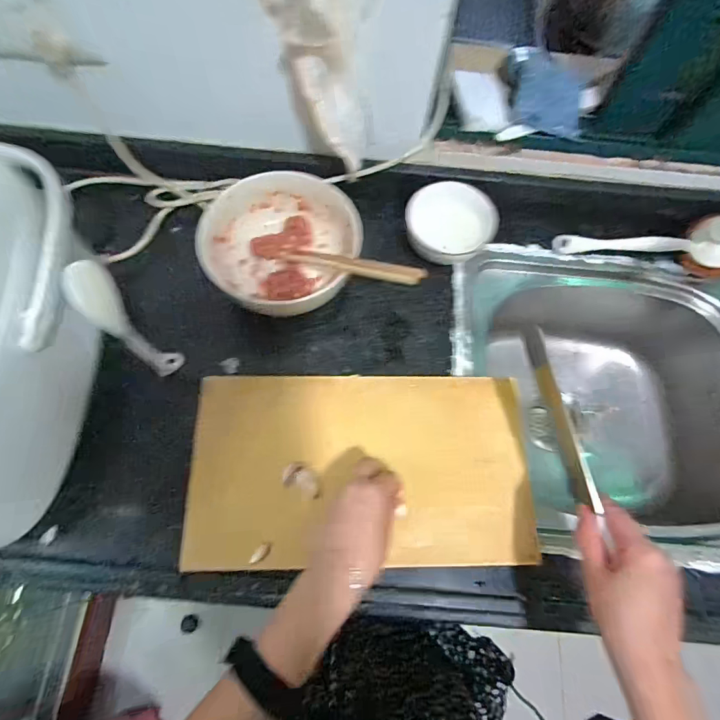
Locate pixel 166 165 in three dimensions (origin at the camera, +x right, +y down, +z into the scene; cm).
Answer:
(-25.9, -26.0, 56.1)

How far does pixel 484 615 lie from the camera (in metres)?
0.443

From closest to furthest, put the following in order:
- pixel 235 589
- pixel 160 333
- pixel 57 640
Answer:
pixel 235 589
pixel 160 333
pixel 57 640

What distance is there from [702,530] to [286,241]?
2.005 ft

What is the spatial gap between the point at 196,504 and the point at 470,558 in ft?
0.988

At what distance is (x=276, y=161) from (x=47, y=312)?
34.1 cm

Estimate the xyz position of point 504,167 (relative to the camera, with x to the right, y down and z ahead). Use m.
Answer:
(0.190, -0.254, 0.552)

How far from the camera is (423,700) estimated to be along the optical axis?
0.599 meters

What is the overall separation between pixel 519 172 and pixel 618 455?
46.2 cm

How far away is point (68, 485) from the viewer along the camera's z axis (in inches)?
17.69

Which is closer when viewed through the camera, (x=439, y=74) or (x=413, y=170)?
(x=439, y=74)

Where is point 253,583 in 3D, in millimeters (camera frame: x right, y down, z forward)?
(-112, 233, 438)

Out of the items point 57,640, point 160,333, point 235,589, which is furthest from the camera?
point 57,640

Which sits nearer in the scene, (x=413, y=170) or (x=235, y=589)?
(x=235, y=589)

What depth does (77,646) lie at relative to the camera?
97.8 cm

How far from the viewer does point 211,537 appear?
438 millimetres

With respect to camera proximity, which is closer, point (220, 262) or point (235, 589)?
point (235, 589)

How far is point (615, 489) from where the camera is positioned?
0.656 m

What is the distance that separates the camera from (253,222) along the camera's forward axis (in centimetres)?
55.6

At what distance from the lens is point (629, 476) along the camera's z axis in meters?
0.654

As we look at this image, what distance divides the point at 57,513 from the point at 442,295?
1.668 ft

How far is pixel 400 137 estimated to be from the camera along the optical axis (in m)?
0.521

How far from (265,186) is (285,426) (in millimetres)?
312
